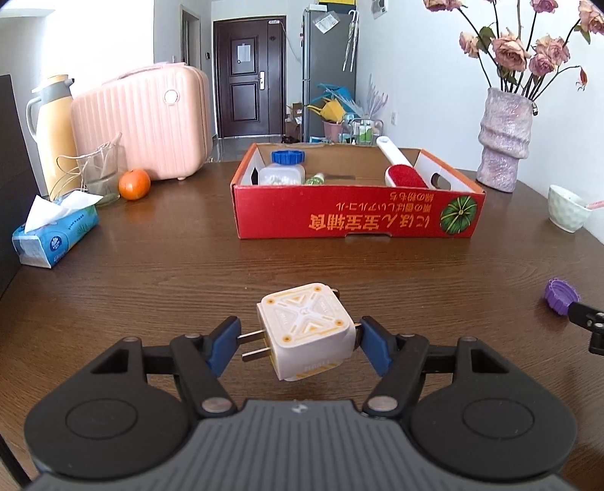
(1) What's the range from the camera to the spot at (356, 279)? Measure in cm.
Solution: 28.6 cm.
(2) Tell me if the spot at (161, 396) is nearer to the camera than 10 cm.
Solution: Yes.
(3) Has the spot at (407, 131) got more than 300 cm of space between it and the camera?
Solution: No.
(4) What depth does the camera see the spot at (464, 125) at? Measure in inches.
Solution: 39.0 in.
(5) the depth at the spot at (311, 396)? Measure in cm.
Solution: 17.8 cm.
